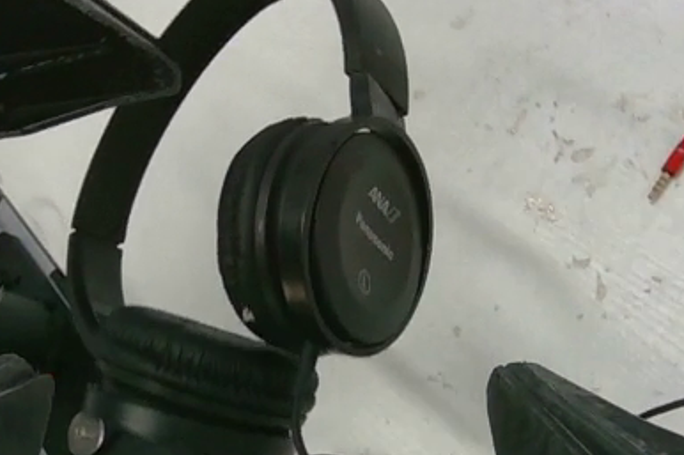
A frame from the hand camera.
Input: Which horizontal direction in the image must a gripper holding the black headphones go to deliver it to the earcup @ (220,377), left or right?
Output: left
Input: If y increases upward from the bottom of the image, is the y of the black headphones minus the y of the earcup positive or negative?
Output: positive
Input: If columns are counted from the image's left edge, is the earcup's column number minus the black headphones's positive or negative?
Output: negative
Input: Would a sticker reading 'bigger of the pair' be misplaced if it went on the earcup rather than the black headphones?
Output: yes
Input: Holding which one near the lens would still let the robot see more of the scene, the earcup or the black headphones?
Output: the earcup
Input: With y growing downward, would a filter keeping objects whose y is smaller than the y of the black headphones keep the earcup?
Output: no
